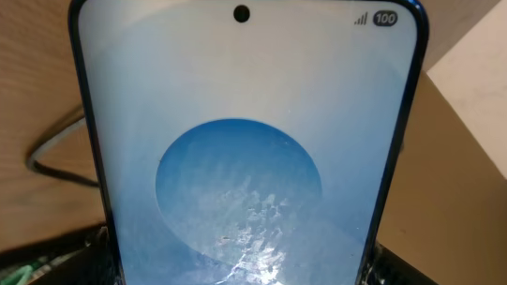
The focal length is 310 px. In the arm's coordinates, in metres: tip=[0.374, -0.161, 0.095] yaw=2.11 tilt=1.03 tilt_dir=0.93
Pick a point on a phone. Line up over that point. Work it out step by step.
Phone: pixel (247, 82)
Going straight down, the gripper lands at: (239, 257)
Offset right in the picture: about 0.024 m
Offset up in the picture: about 0.035 m
Picture right, in the arm's axes = (cos(yaw), sin(yaw)) = (cos(2.11), sin(2.11)) = (-0.513, 0.858)
Picture up, in the arm's axes = (-sin(yaw), cos(yaw)) = (-0.858, -0.513)
Move = offset right * picture right + offset up * picture up = 0.024 * (-0.513, 0.858) + 0.035 * (-0.858, -0.513) = (-0.042, 0.003) m
Target = tip + move = (0.374, -0.161) + (-0.042, 0.003) = (0.332, -0.158) m
Length of the move = sqrt((-0.042)^2 + 0.003^2) = 0.042 m
Lined up already (within 0.02 m)? 0.042 >= 0.02, so no
